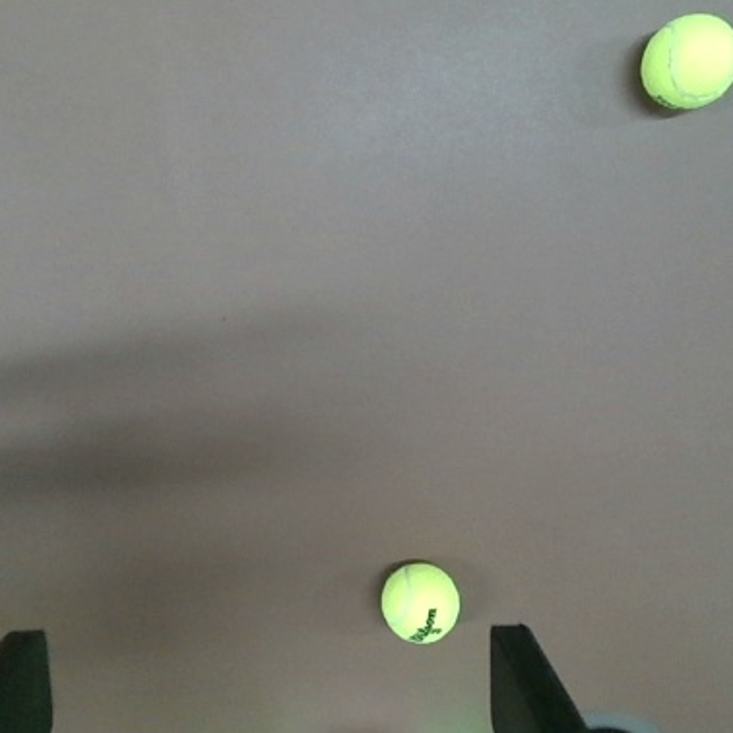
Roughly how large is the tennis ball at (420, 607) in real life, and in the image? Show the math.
Real size ≈ 6.6 cm
Edges: (420, 563), (420, 642)
Size in pixels = 642 - 563 = 79 px
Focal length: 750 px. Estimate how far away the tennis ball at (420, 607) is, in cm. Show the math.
Distance from the camera = focal length × real size / size in pixels = 750 × 6.6 / 79 = 62.7 cm
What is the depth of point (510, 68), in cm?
58.4
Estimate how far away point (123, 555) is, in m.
0.692
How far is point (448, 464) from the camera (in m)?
0.663
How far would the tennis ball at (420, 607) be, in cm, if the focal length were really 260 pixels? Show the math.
Distance from the camera = focal length × real size / size in pixels = 260 × 6.6 / 79 = 21.7 cm
